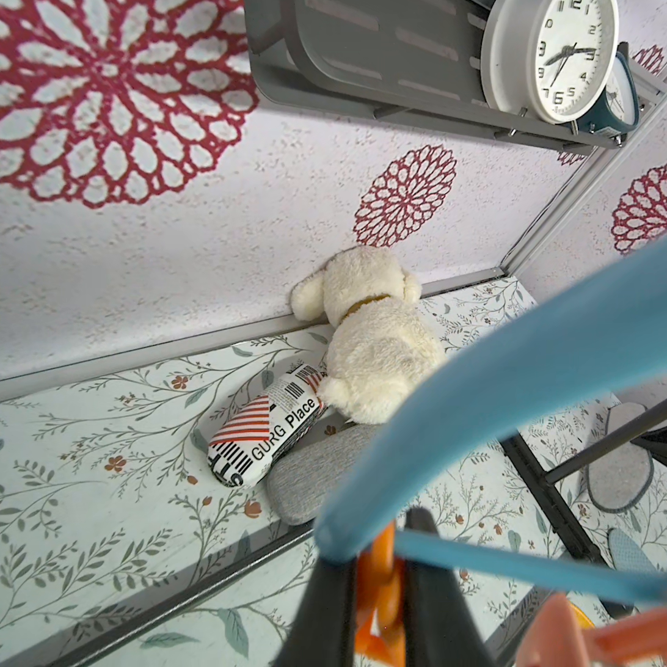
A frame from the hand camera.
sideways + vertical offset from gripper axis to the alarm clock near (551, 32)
Right 130 millimeters and up 120 millimeters

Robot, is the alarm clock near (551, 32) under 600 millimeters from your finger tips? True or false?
True

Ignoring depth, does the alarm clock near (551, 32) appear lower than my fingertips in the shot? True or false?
False

